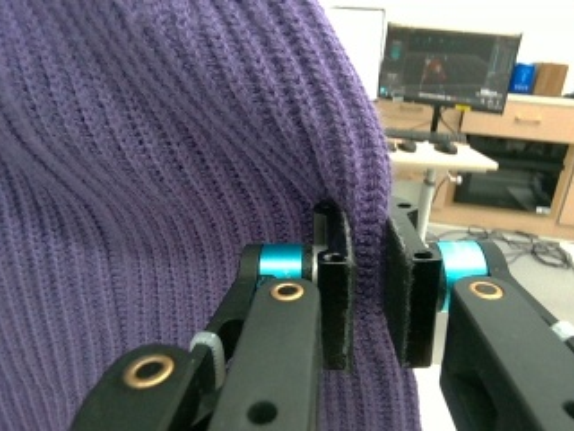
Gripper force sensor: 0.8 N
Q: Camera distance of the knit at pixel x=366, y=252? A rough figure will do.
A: 4 inches
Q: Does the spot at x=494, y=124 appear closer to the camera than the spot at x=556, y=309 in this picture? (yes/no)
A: No
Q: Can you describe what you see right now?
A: A black gripper with shiny blue parts is pinching the edge of a purple ribbed knitted fabric, with a monitor, a small table and wooden cabinets in the room behind it.
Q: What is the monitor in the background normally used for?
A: It is normally used for displaying images and information from a computer.
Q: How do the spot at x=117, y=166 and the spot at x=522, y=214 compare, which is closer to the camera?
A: The spot at x=117, y=166
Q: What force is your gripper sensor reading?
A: 0.8 N
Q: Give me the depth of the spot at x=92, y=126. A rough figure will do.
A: 4 inches
